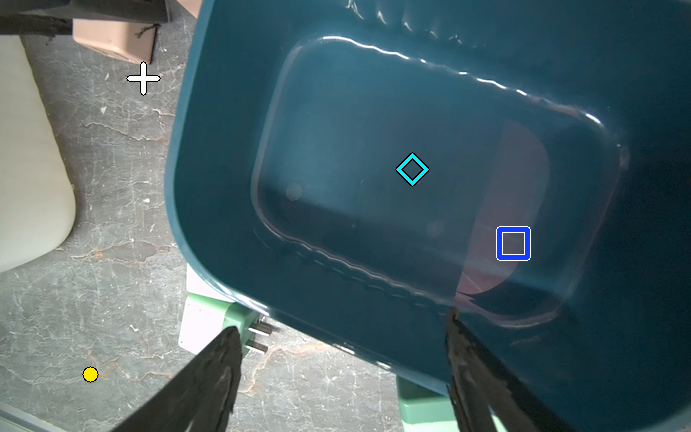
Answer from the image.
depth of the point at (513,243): 15.9cm
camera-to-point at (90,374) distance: 21.7cm
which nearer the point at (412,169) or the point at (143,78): the point at (412,169)
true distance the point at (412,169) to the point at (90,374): 32.3cm
